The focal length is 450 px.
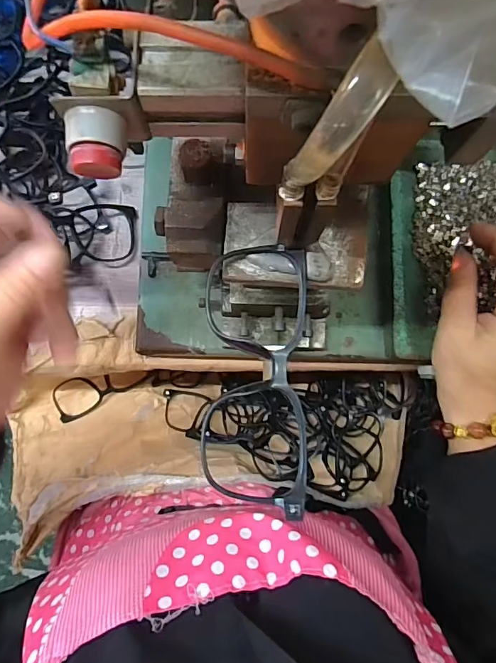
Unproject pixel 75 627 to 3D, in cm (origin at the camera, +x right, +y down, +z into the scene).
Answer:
(-9.2, 15.7, 23.7)

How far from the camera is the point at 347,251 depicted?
0.804 ft

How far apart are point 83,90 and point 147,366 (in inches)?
11.83

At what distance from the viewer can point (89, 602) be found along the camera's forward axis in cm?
24.9

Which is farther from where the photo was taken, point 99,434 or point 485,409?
point 99,434

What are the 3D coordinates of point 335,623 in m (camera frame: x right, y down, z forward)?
(0.049, 0.166, 0.257)

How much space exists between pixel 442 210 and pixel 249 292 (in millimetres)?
186

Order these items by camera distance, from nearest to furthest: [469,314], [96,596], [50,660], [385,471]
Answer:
[50,660]
[96,596]
[469,314]
[385,471]

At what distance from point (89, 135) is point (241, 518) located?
0.796ft

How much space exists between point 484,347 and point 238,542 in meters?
0.205

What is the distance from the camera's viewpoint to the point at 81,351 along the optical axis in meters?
0.414

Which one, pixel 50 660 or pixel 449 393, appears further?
pixel 449 393

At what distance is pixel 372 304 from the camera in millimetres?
387

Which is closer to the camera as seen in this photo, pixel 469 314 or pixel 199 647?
pixel 199 647

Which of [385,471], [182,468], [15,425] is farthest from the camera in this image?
[15,425]

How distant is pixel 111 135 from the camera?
161 millimetres

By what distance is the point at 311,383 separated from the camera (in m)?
0.570

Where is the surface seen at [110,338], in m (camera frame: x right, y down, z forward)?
(-0.129, 0.007, 0.416)

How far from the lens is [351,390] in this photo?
0.571 metres

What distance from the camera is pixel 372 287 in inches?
15.33

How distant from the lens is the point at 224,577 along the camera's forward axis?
0.260m

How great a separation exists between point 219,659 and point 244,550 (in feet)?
0.187

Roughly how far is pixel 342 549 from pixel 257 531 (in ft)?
0.177
